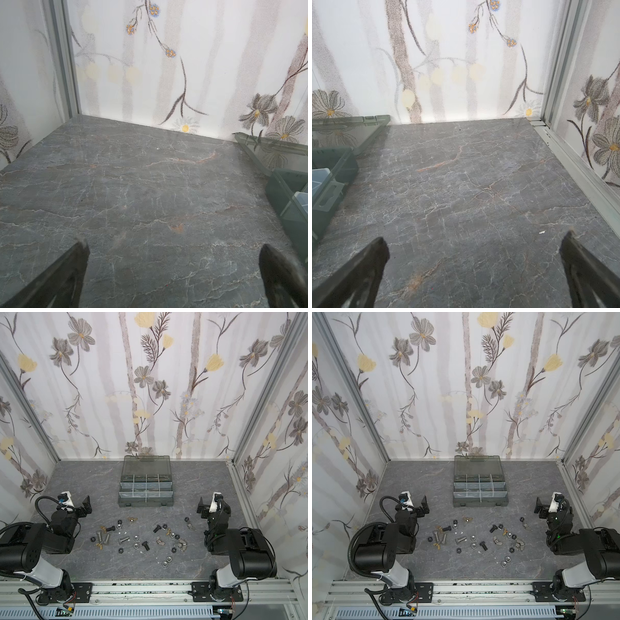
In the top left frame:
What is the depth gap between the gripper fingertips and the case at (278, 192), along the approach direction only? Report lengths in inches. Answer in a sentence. To be level with the case at (278, 192), the gripper must still advance 6.3in.
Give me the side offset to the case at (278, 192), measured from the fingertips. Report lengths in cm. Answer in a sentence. Measured sideways from the fingers, the position of the case at (278, 192) is 17.4cm right.
